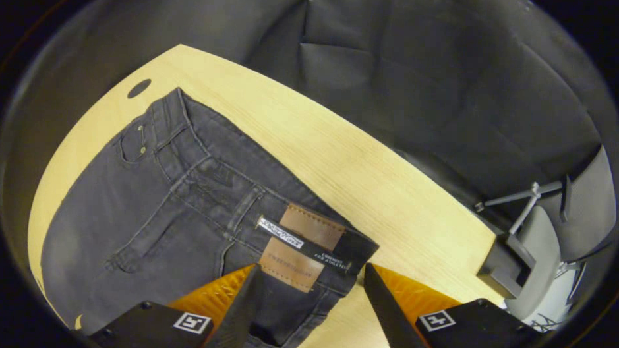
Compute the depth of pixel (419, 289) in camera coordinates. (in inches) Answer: 3.6 inches
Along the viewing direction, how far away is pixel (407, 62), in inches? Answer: 21.2 inches
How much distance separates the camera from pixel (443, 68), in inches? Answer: 19.2 inches
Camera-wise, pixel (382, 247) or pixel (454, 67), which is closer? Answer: Pixel (382, 247)
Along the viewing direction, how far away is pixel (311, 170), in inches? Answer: 7.0 inches
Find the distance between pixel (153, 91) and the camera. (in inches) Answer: 9.9 inches
